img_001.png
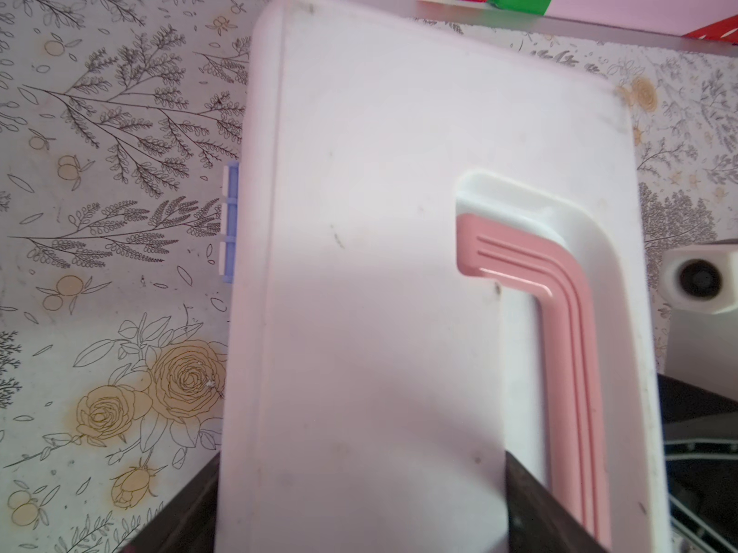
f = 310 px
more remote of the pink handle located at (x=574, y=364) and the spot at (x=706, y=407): the spot at (x=706, y=407)
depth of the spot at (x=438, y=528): 7 centimetres
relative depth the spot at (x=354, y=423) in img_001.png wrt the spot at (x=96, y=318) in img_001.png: -10 centimetres
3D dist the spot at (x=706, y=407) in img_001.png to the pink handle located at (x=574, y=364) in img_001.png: 13 centimetres
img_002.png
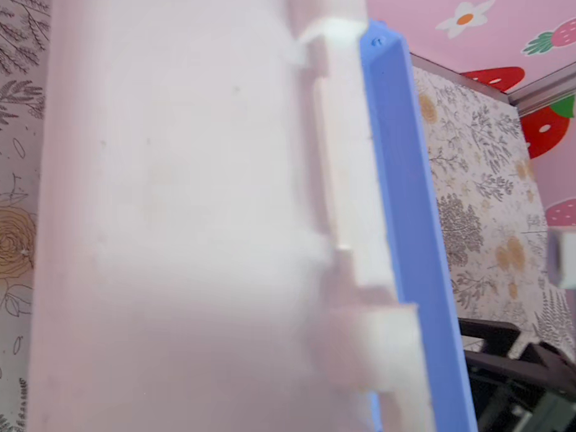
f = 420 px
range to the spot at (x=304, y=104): 8 centimetres
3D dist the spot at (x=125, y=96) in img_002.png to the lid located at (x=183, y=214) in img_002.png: 2 centimetres
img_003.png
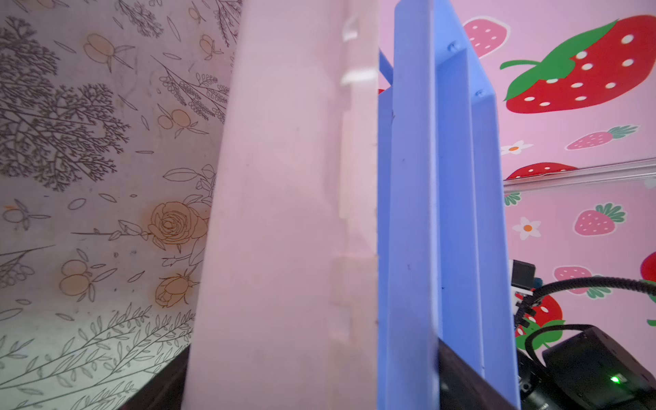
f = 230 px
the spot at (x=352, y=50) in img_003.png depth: 7 centimetres
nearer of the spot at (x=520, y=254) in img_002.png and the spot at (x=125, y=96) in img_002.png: the spot at (x=125, y=96) in img_002.png
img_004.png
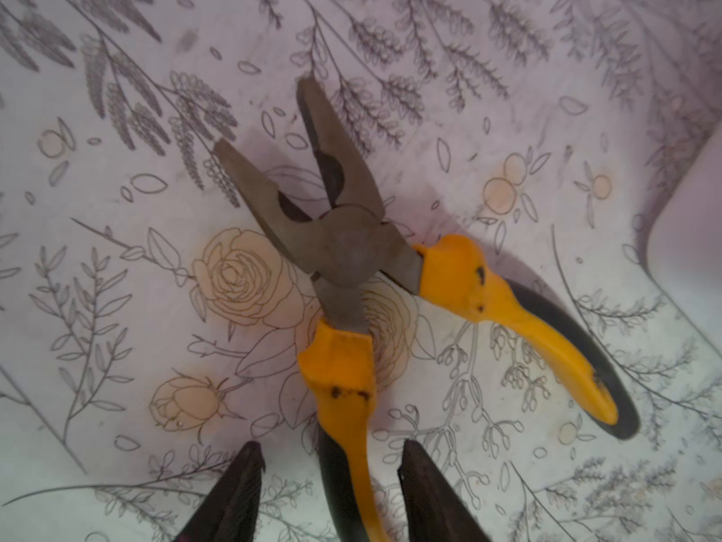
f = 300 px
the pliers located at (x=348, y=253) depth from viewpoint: 8 centimetres
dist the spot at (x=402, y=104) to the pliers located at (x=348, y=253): 5 centimetres
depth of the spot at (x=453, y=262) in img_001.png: 9 centimetres
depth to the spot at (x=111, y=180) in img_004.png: 8 centimetres
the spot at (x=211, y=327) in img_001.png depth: 18 centimetres
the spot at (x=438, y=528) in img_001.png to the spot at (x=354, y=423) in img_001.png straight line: 3 centimetres
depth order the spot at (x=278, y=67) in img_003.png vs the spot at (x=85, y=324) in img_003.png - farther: the spot at (x=85, y=324) in img_003.png
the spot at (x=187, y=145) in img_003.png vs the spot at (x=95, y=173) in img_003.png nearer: the spot at (x=95, y=173) in img_003.png
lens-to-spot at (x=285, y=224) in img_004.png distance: 7 centimetres
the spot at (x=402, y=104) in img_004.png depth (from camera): 10 centimetres
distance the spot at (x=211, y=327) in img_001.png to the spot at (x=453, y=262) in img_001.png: 16 centimetres
